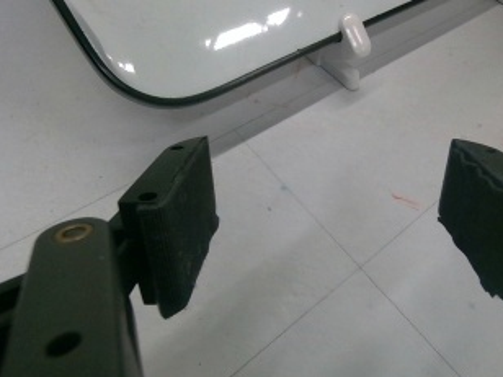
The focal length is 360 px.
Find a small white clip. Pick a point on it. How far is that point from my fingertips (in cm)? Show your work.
Where the fingertips would meet: pixel (322, 180), depth ≈ 10.8 cm
Small white clip: pixel (333, 59), depth ≈ 19.6 cm
Forward = object depth − fingertip depth = 19.6 − 10.8 = 8.8 cm
Right of the fingertips ≈ 1.0 cm
Down from the fingertips ≈ -7.1 cm
Distance = √(forward² + right² + down²) = √(8.8² + 1.0² + (-7.1)²) = 11.4 cm
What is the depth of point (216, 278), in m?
0.138
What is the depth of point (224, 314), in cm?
13.1
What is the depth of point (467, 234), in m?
0.096
